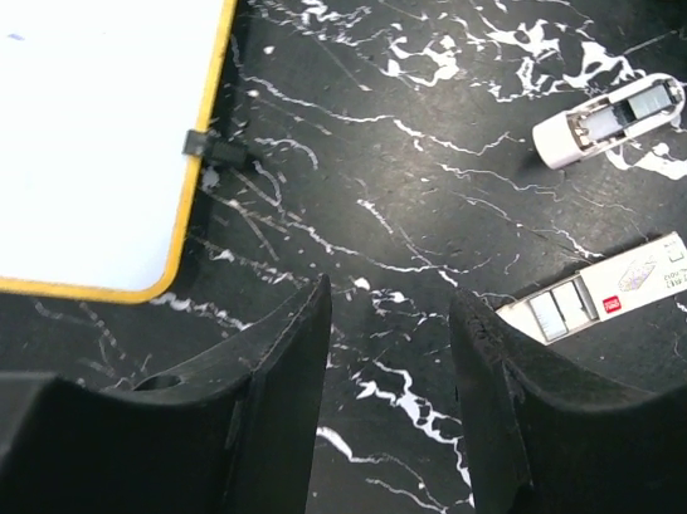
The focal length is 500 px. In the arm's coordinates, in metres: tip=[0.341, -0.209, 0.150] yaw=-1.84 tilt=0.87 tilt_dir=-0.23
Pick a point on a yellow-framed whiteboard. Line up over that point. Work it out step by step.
Yellow-framed whiteboard: pixel (116, 18)
Spot straight below the gripper: (401, 267)
Offset right in the image ≈ -0.137 m
Offset up in the image ≈ 0.124 m
Image right, in the arm's axes = (cos(yaw), sin(yaw)) = (cos(-1.84), sin(-1.84)) = (-0.266, -0.964)
Image up, in the arm's axes = (-sin(yaw), cos(yaw)) = (0.964, -0.266)
Move = offset right * image right + offset up * image up = -0.137 * (-0.266, -0.964) + 0.124 * (0.964, -0.266) = (0.156, 0.099) m
Goal = tip + move = (0.341, -0.209) + (0.156, 0.099) = (0.497, -0.110) m
Distance to move = sqrt(0.156^2 + 0.099^2) = 0.185 m
Lined up before moving (within 0.02 m)? 0.185 >= 0.02, so no
